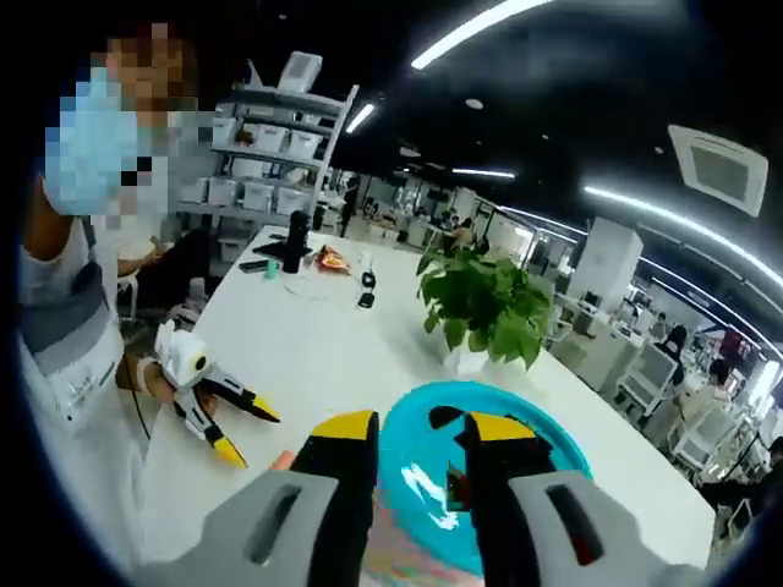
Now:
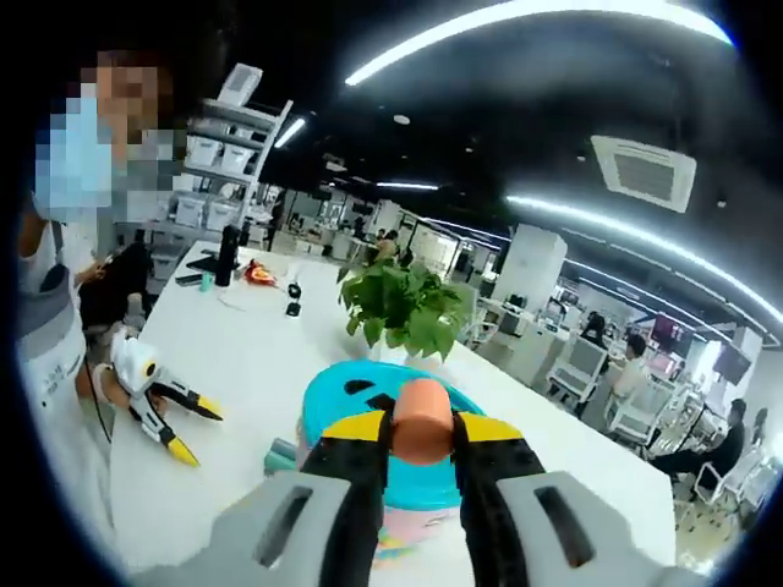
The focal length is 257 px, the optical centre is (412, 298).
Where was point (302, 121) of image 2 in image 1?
[371, 106]
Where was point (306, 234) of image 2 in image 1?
[381, 219]
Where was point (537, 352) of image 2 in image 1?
[609, 356]
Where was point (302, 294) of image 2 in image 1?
[377, 283]
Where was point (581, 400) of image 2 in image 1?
[646, 413]
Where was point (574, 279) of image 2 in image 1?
[647, 279]
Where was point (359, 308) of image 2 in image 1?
[439, 305]
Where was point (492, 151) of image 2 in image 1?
[568, 138]
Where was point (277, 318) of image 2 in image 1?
[348, 309]
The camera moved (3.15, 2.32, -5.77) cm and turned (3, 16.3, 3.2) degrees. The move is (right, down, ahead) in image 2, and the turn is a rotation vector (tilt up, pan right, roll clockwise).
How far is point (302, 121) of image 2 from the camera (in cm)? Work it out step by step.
Match in image 1: (371, 106)
Lens distortion: too large to triangulate
Depth ≈ 333.3 cm
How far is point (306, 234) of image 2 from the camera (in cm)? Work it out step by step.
Match in image 1: (381, 219)
Lens distortion: too large to triangulate
Depth ≈ 635.5 cm
